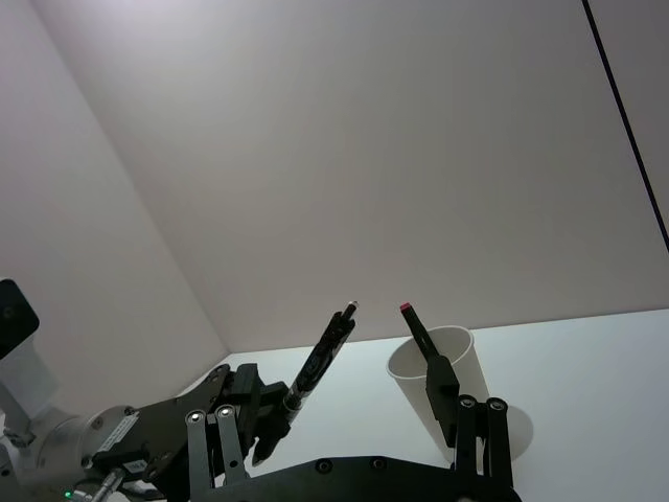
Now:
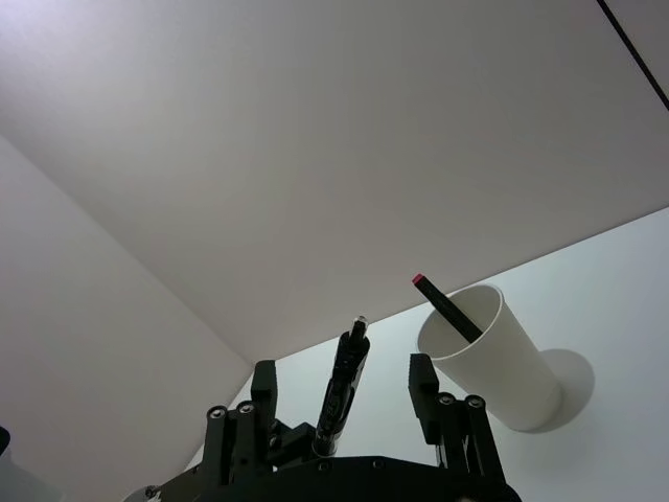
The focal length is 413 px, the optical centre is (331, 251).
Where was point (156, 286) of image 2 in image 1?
[162, 251]
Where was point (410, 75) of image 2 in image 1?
[445, 130]
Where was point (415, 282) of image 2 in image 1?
[402, 309]
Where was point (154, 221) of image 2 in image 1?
[179, 192]
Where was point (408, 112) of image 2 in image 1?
[435, 160]
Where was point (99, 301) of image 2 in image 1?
[107, 251]
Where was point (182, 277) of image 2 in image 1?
[188, 250]
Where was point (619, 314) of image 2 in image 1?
[570, 385]
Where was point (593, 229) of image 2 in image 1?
[570, 307]
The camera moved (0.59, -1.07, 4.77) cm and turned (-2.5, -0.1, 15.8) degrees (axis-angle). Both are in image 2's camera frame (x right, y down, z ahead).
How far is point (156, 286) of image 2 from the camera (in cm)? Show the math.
Match in image 1: (162, 251)
Lens distortion: small
Corrected for the turn = (162, 251) rotated by (2.5, 0.1, -15.8) degrees = (167, 279)
Parallax in x = 167 - 156 = 11 px
Pixels from centre = 167 - 331 = -164 px
Depth = (focal length × move right - pixels from centre × move ahead) / parallax = (413 × 0.59 - (-164) × 4.77) / 11 = (243.67 - (-782.28)) / 11 = 1025.95 / 11 = 93.3 cm
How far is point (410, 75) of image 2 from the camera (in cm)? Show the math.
Match in image 1: (445, 130)
Lens distortion: small
Corrected for the turn = (445, 130) rotated by (2.5, 0.1, -15.8) degrees = (407, 83)
Parallax in y = 83 - 75 = 8 px, too small to triangulate
Estimated depth ≈ 46.4 cm
